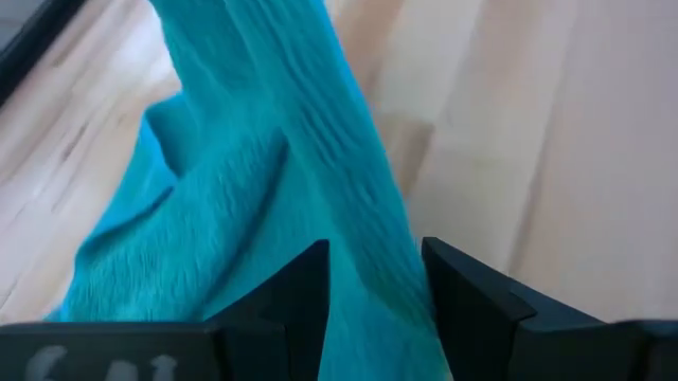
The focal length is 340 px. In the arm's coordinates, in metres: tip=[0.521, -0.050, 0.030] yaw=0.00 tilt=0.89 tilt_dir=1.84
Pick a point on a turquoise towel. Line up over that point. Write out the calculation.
Turquoise towel: at (257, 176)
Spot straight below the gripper: (373, 254)
Gap right in the image ≈ -0.058 m
Gap up in the image ≈ 0.050 m
Image right, in the arm's axes = (cos(yaw), sin(yaw)) = (cos(0.00), sin(0.00)) = (1.000, 0.000)
Image up, in the arm's axes = (-sin(yaw), cos(yaw)) = (0.000, 1.000)
Move = gap right × image right + gap up × image up = -0.058 × (1.000, 0.000) + 0.050 × (0.000, 1.000) = (-0.058, 0.050) m
Target = tip + move = (0.521, -0.050) + (-0.058, 0.050) = (0.463, 0.000) m
Distance to move = √((-0.058)² + 0.050²) = 0.077 m
Lined up already (within 0.02 m)? 0.077 ≥ 0.02, so no
